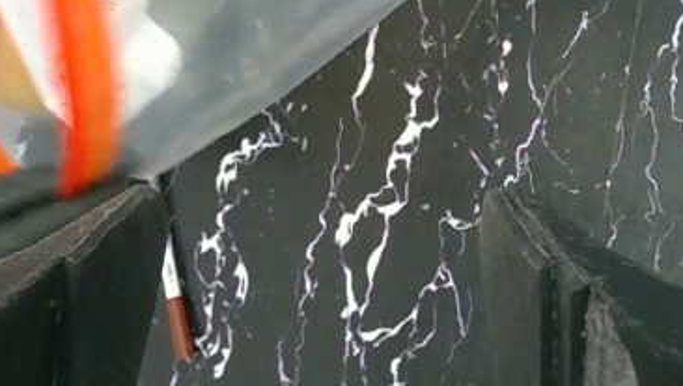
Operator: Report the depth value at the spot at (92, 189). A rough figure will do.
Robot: about 20 centimeters
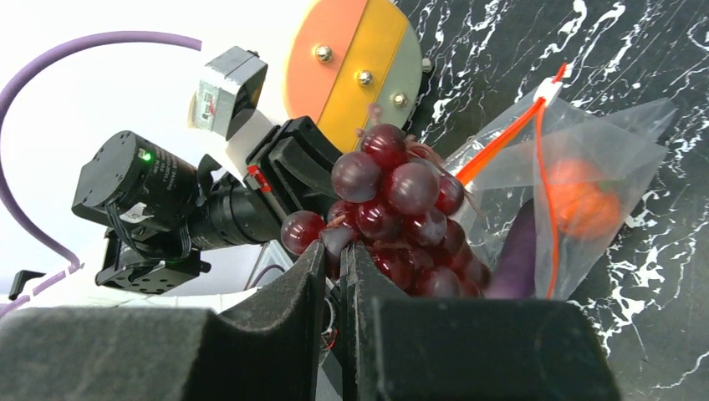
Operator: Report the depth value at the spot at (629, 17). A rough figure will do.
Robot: about 40 centimeters
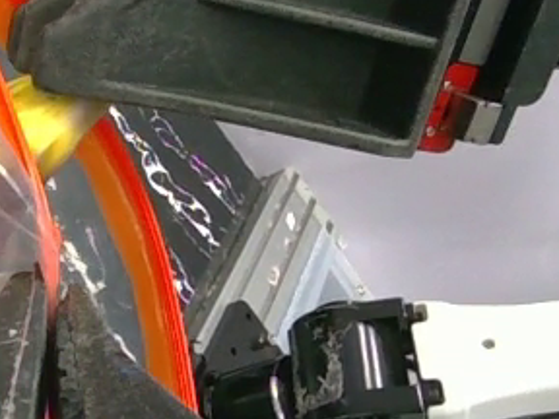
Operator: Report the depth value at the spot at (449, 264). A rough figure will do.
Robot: about 82 centimeters
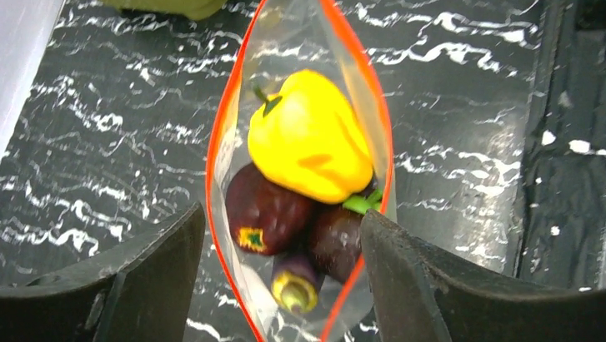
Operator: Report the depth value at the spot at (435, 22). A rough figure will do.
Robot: about 43 centimeters
